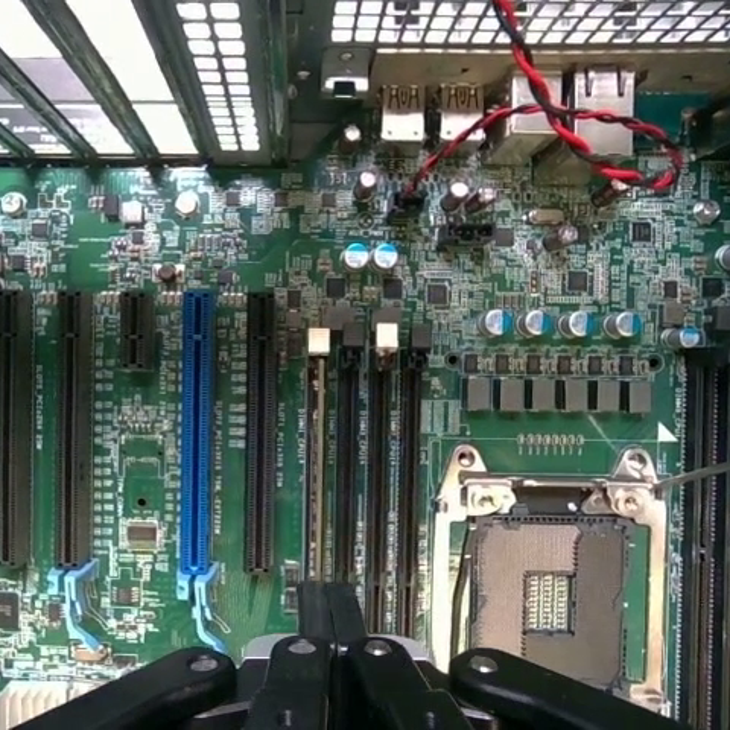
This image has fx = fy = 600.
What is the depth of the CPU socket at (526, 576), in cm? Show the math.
Real size ≈ 7.8 cm
Opposite edges: (432, 575), (664, 579)
Size in pixels = sqrt((664 - 432)^2 + (579 - 575)^2) = 232 px
Distance = focal length * real size / size in pixels = 600 * 7.8 / 232 = 20.2 cm
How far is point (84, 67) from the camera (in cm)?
13.5
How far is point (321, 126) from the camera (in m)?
0.20
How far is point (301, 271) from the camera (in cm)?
20.0
